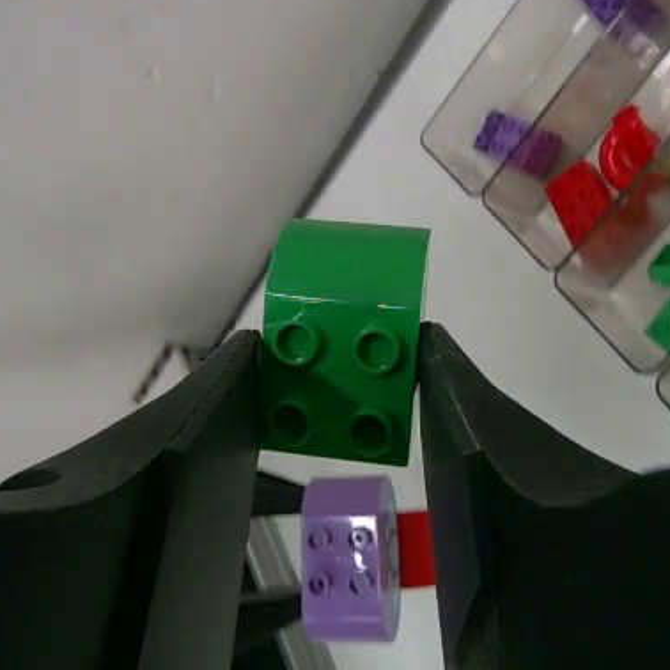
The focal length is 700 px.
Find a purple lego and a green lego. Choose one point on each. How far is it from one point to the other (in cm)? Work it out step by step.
Purple lego: pixel (350, 518), depth ≈ 27.3 cm
Green lego: pixel (346, 288), depth ≈ 13.7 cm
Gap across the image ≈ 9.8 cm
Depth gap = 27.3 - 13.7 = 13.6 cm
Distance = sqrt(gap across the image^2 + depth gap^2) = sqrt(9.8^2 + 13.6^2) = 16.8 cm
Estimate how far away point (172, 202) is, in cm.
68.8
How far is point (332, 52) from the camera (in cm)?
67.9
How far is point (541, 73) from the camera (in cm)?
50.1
